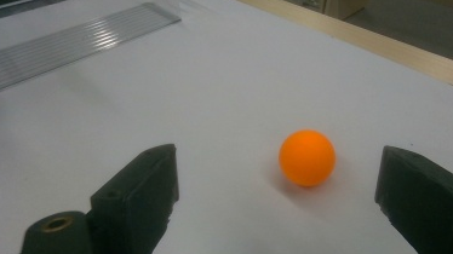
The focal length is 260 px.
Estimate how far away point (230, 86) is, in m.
0.28
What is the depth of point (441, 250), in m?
0.07
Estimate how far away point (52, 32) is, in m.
0.36
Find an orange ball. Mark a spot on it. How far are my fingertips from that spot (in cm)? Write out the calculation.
Where the fingertips would meet: at (273, 155), depth ~ 11.2 cm
Orange ball: at (307, 151), depth ~ 17.9 cm
Forward = object depth - fingertip depth = 17.9 - 11.2 = 6.7 cm
Right of the fingertips ~ 2.8 cm
Down from the fingertips ~ 0.1 cm
Total distance = sqrt(forward**2 + right**2 + down**2) = sqrt(6.7**2 + 2.8**2 + 0.1**2) = 7.3 cm
